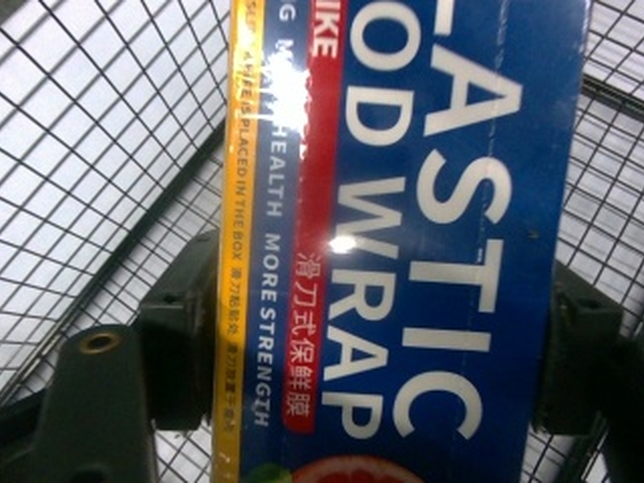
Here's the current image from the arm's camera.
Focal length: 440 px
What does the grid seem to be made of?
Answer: Dark metal wire
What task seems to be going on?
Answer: A gripper seems to be holding a box of plastic food wrap over a wire mesh, perhaps to pick it up or put it down.
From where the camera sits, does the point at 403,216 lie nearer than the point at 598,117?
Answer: Yes
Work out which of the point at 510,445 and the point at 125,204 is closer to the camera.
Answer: point at 510,445
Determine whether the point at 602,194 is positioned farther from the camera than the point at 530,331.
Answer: Yes
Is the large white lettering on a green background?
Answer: No, the large white lettering is on a blue background.
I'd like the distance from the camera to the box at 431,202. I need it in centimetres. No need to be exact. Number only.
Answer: 6
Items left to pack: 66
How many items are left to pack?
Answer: 66 items
